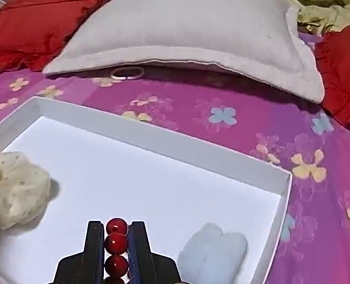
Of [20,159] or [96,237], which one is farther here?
[20,159]

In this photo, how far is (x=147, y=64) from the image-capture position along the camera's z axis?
490mm

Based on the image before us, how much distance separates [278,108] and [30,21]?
1.531 ft

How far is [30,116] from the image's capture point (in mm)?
383

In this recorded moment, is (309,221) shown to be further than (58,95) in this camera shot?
No

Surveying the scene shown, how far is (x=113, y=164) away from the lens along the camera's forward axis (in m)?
0.33

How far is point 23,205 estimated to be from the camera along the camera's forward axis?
25.3 cm

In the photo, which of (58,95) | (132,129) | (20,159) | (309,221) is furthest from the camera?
(58,95)

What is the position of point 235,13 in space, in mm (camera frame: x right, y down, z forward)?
(94, -183, 410)

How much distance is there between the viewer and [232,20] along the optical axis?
402 millimetres

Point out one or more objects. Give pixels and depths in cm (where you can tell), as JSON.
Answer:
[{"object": "cream scrunchie", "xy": [7, 189], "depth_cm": 26.4}, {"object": "pale blue scrunchie", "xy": [214, 253], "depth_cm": 21.7}, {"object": "red bead bracelet", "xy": [117, 263]}, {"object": "white pillow", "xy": [186, 30], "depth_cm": 40.6}]

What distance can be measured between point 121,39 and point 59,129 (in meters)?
0.16

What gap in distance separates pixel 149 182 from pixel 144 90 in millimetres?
175

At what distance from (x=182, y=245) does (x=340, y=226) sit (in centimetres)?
15.7

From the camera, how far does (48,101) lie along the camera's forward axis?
0.38m

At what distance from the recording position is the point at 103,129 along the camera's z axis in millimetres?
359

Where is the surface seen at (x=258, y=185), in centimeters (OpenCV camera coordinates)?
(8.5, 4.3, 30.2)

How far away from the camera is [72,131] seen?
0.37 metres
